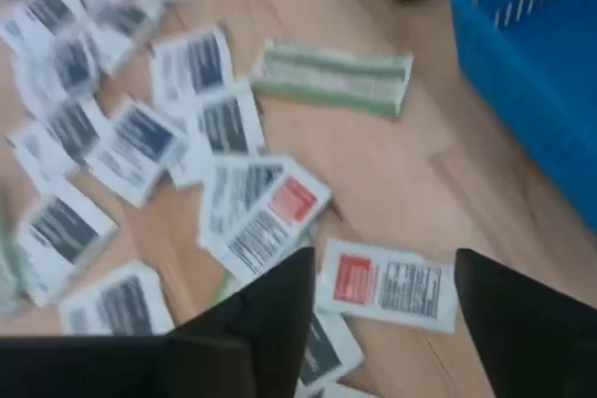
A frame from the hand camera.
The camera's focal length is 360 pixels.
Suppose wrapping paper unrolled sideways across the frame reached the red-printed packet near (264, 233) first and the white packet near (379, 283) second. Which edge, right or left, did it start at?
left
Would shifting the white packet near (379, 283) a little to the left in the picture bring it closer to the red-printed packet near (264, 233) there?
yes
